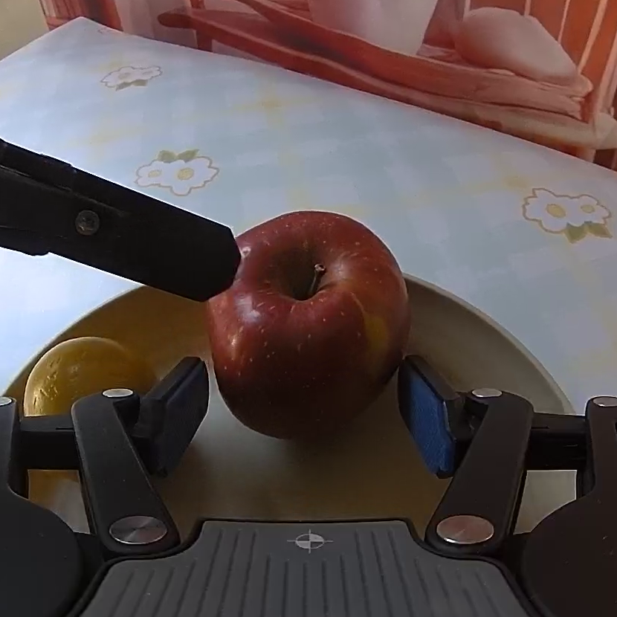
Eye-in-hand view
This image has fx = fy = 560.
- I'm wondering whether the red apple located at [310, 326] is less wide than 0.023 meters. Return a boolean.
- False
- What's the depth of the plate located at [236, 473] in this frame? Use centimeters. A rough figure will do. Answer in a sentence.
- The plate located at [236, 473] is at a depth of 17 centimeters.
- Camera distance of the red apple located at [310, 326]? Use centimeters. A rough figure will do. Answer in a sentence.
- The red apple located at [310, 326] is at a depth of 14 centimeters.
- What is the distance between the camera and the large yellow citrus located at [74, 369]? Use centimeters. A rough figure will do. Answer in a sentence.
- Measured from the camera, the large yellow citrus located at [74, 369] is 15 centimeters away.
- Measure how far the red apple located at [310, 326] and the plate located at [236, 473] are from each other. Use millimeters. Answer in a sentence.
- The Euclidean distance from the red apple located at [310, 326] to the plate located at [236, 473] measures 63 millimeters.
